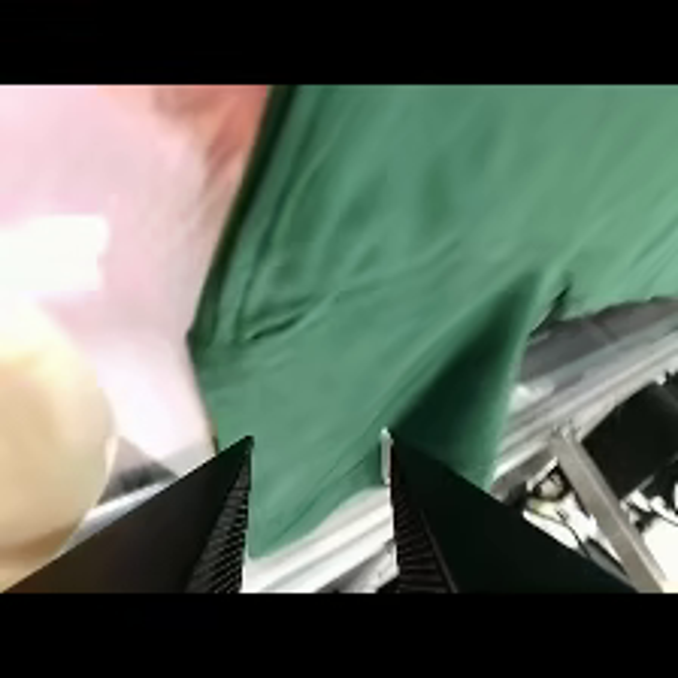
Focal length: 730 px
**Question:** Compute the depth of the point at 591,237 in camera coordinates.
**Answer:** around 15.6 inches

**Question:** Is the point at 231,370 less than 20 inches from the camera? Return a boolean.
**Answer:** true

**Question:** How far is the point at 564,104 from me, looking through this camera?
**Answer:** around 11.7 inches

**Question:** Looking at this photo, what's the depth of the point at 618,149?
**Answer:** around 13.8 inches

